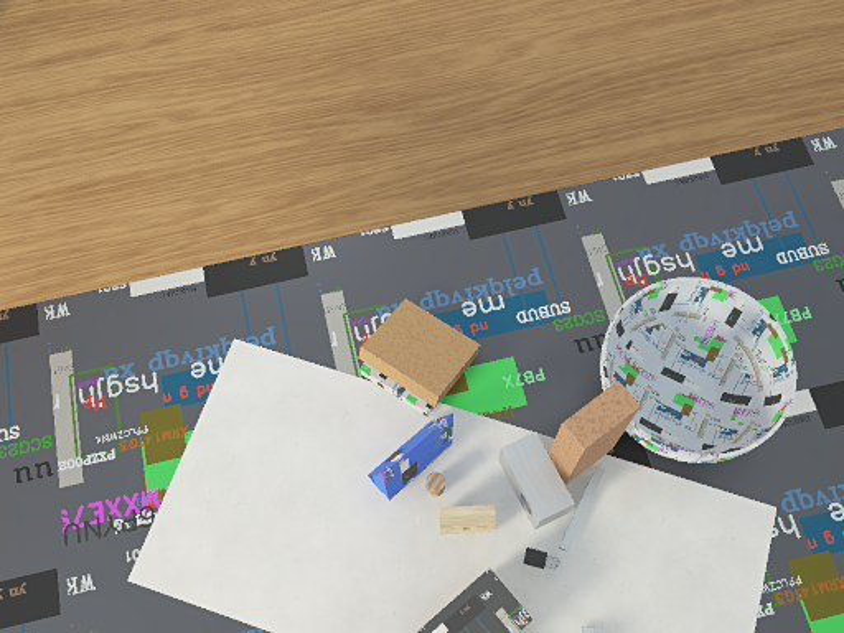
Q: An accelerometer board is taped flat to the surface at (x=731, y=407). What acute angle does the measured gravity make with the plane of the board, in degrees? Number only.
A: 51
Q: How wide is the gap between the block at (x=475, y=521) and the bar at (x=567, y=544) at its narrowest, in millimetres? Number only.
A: 76
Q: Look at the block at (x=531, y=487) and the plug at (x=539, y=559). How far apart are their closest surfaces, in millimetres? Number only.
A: 23
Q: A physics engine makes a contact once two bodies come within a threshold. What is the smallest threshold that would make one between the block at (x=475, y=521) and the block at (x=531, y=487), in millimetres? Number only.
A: 34
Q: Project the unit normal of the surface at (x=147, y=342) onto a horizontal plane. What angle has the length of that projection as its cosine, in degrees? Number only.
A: 90
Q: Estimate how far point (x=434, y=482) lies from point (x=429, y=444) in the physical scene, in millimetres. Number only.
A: 66
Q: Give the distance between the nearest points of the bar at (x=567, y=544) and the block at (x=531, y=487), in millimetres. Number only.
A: 6
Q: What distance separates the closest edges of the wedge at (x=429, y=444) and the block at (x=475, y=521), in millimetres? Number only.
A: 51
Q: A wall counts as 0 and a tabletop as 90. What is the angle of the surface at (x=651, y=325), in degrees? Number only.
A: 39
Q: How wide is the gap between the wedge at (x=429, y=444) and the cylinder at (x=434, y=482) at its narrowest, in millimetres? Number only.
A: 14
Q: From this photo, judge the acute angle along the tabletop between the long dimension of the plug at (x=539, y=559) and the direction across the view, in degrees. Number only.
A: 15
